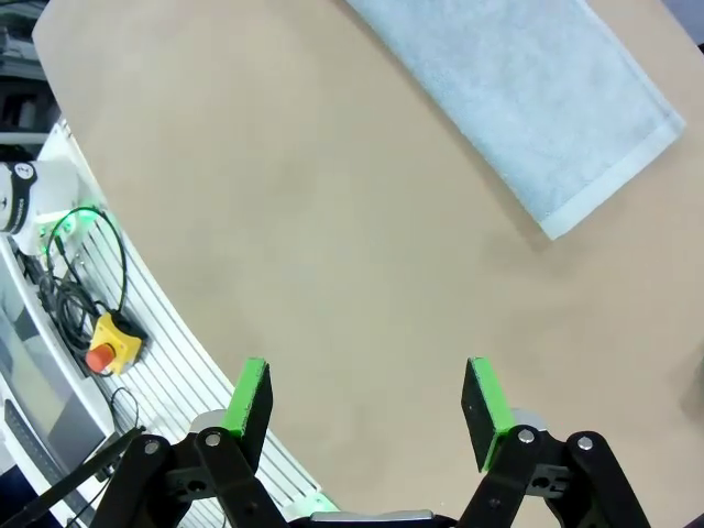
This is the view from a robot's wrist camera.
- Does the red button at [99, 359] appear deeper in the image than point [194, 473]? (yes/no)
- Yes
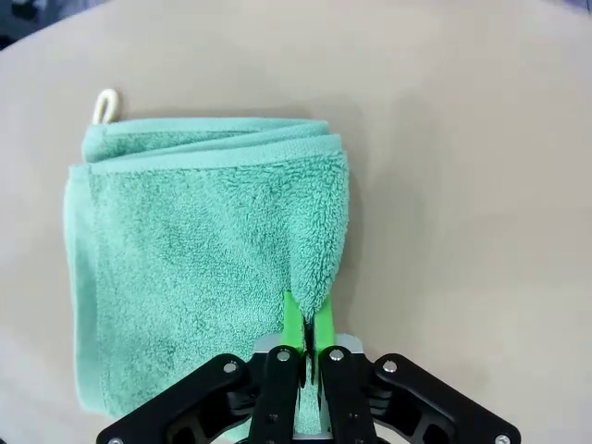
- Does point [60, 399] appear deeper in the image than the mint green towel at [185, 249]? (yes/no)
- Yes
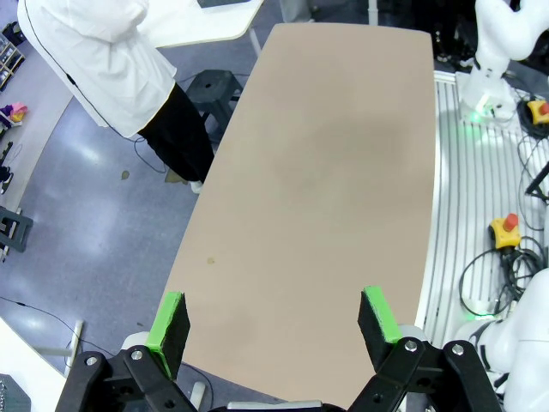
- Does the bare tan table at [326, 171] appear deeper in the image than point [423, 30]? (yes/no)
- No
